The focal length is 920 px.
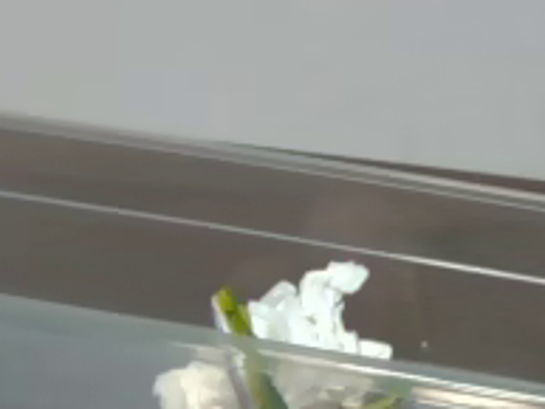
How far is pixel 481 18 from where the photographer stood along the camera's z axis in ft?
1.878

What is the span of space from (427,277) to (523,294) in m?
0.040

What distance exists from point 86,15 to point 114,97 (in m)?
0.057

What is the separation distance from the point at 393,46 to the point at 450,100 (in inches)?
1.97

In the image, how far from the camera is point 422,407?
0.238 metres

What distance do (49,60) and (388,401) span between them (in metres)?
0.492

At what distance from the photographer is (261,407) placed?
0.253m

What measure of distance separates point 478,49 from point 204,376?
0.388m

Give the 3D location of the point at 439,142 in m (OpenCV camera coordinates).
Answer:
(0.112, -0.041, 0.612)

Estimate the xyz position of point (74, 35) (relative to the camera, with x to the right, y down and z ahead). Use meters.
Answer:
(-0.130, -0.112, 0.660)

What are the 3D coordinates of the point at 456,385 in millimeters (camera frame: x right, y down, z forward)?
(48, 47, 232)

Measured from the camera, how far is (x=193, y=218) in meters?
0.399

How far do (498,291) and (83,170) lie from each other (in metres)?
0.181

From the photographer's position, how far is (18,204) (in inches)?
16.59

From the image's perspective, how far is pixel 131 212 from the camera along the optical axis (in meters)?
0.407

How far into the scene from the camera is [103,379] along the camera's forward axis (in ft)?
0.859

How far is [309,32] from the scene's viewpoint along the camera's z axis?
609 mm

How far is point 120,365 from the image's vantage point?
0.844ft
